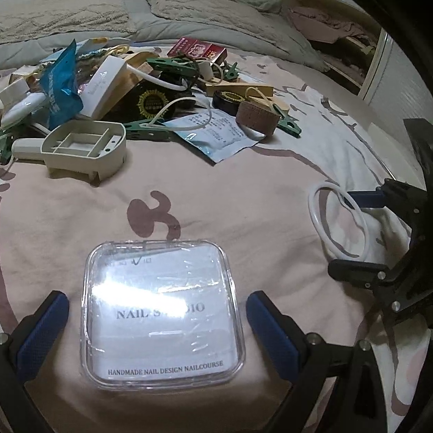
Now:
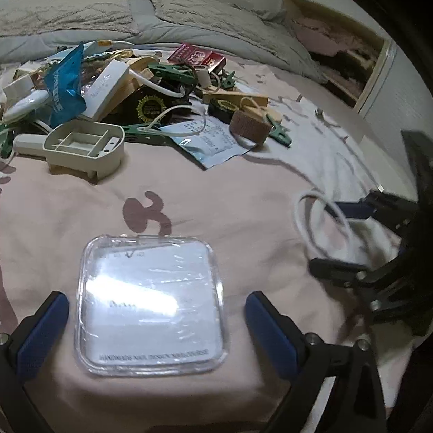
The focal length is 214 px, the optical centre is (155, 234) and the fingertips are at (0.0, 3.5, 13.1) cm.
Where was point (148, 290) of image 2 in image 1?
[157, 300]
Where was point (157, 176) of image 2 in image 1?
[163, 175]
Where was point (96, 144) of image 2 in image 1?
[97, 143]
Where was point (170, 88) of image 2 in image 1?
[171, 81]
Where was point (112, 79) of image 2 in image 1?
[109, 76]
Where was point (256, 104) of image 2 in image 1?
[261, 94]
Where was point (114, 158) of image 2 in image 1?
[116, 157]
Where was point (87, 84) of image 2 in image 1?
[85, 82]
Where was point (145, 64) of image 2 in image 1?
[143, 58]
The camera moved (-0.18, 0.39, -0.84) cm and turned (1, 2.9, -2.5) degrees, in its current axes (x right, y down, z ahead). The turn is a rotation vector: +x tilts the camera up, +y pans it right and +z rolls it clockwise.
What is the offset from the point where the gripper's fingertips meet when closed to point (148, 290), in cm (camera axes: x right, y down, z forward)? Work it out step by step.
In image 1: (157, 300)
Lens distortion: small
Corrected for the turn = (157, 300) rotated by (-1, -2.9, 2.5) degrees = (143, 304)
Shift in y = 304 - 290 = 14 px
Pixels from centre = 304 - 234 = 70 px
Depth = (focal length × move down - pixels from centre × move ahead) / shift = (214 × 0.39 - 70 × (-0.84)) / 14 = (83.46 - (-58.8)) / 14 = 142.26 / 14 = 10.2 cm
Right of the camera = (x - centre x) × depth / focal length = (148 - 155) × 10.2 / 214 = -0.3 cm
Down from the camera = (y - centre y) × depth / focal length = (290 - 234) × 10.2 / 214 = 2.7 cm
From the fingertips = (right, down, depth) - fingertips = (-0.3, 2.7, 10.2) - (0.0, 3.5, 13.1) = (-0.3, -0.8, -2.9) cm
If I closed now, would that point be between the fingertips? maybe
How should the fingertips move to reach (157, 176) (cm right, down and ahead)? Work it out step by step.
In image 1: (163, 175)
Lens distortion: small
Corrected for the turn = (163, 175) rotated by (-1, -2.9, 2.5) degrees = (155, 179)
Shift in y = 179 - 176 = 3 px, too small to triangulate
Estimated depth ≈ 14.5 cm
Right of the camera = (x - centre x) × depth / focal length = (157 - 155) × 14.5 / 214 = 0.1 cm
Down from the camera = (y - centre y) × depth / focal length = (176 - 234) × 14.5 / 214 = -3.9 cm
From the fingertips = (right, down, depth) - fingertips = (0.1, -3.9, 14.5) - (0.0, 3.5, 13.1) = (0.1, -7.4, 1.4) cm
If I closed now, would that point be between the fingertips? no
